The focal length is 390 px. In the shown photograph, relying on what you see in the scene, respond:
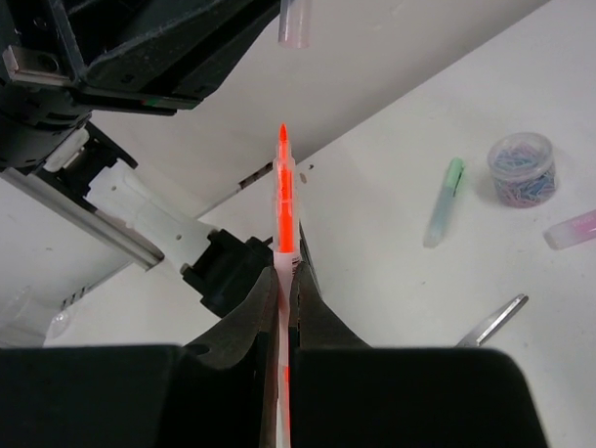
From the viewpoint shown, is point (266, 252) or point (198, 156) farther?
point (198, 156)

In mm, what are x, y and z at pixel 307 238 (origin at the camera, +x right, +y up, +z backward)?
(13, -20, -553)

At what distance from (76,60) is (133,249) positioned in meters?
0.624

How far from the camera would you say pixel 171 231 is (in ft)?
1.381

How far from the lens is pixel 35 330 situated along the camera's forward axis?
0.811 meters

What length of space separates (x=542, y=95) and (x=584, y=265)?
0.802ft

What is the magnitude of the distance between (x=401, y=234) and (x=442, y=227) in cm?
5.1

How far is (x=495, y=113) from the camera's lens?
1.624 ft

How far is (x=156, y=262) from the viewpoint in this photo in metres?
0.739

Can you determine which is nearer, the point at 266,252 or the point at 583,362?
the point at 583,362

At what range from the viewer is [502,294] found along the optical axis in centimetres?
35.9

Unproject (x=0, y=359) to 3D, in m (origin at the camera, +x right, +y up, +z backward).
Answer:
(-0.026, -0.012, -0.034)

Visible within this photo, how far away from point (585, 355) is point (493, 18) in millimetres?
536

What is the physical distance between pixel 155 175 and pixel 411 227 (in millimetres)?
466

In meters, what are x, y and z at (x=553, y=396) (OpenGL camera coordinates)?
(0.199, -0.134, -0.294)

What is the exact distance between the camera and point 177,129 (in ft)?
2.119

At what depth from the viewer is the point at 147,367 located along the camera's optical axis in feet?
0.108

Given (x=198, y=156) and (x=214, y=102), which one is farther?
(x=198, y=156)

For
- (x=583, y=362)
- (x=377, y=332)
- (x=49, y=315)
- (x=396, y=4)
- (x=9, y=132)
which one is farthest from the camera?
(x=49, y=315)

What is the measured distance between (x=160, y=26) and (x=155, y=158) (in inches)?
22.96

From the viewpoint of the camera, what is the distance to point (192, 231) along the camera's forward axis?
416 millimetres

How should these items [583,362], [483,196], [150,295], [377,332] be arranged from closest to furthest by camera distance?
[583,362]
[377,332]
[483,196]
[150,295]

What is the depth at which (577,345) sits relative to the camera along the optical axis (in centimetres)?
30.4
